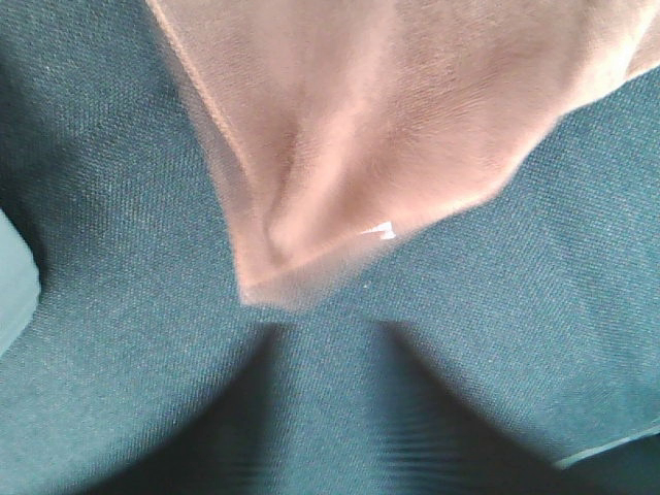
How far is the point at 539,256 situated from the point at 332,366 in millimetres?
114

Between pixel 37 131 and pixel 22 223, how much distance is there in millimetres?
44

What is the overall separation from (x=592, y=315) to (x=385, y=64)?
6.27 inches

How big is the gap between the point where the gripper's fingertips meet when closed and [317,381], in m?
0.152

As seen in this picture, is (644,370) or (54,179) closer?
(54,179)

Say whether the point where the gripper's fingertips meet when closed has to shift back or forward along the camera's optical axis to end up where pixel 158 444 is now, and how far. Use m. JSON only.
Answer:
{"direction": "back", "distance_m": 0.050}

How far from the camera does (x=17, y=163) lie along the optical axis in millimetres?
217

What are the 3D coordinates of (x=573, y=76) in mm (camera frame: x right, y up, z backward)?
(95, 57, -200)

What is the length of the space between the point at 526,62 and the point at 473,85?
0.021 meters

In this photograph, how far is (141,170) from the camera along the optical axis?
0.718ft

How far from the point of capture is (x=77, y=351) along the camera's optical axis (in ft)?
0.838

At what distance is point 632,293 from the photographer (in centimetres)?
24.5

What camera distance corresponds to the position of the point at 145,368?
0.260 meters

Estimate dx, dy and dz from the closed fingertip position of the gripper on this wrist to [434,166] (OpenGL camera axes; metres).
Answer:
(0.044, 0.056, -0.090)

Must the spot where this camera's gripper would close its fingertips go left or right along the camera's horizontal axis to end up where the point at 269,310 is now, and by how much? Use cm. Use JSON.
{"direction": "left", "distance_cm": 2.8}

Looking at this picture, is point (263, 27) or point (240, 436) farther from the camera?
point (263, 27)

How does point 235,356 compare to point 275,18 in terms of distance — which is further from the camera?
point 235,356

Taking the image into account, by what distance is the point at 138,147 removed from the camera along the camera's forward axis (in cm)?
21.5

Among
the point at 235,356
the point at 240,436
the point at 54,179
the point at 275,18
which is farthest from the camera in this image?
the point at 235,356

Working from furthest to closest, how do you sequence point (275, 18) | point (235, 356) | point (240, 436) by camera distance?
point (235, 356)
point (275, 18)
point (240, 436)

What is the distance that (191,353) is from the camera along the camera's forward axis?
0.256 metres

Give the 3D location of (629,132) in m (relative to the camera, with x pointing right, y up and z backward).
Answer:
(0.126, 0.038, -0.214)

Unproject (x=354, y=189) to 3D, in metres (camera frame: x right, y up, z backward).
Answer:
(0.011, 0.015, -0.214)

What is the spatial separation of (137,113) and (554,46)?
0.544ft

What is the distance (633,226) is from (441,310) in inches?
3.68

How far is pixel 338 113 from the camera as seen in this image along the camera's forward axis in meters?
0.200

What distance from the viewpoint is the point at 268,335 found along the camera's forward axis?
0.107m
